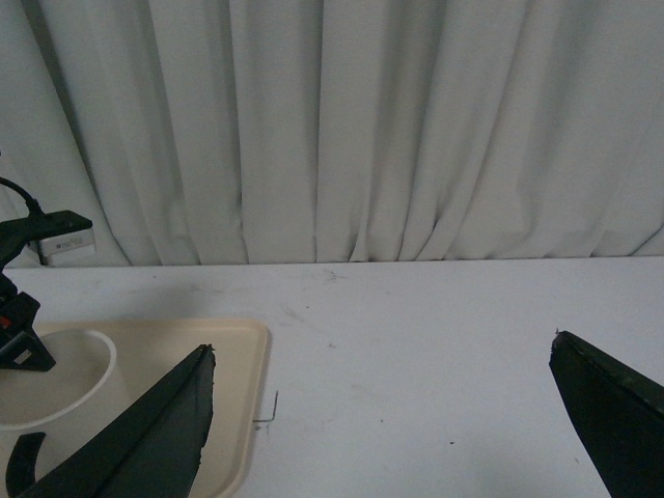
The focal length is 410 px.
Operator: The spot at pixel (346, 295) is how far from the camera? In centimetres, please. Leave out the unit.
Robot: 55.6
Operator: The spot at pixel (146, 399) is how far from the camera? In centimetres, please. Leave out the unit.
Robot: 7.8
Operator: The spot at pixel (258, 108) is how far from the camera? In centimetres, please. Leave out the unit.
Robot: 47.2
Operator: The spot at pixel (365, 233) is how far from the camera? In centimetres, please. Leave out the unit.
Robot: 57.9
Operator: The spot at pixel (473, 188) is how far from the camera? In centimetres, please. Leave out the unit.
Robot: 53.4
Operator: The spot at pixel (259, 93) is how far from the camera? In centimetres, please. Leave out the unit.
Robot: 46.2
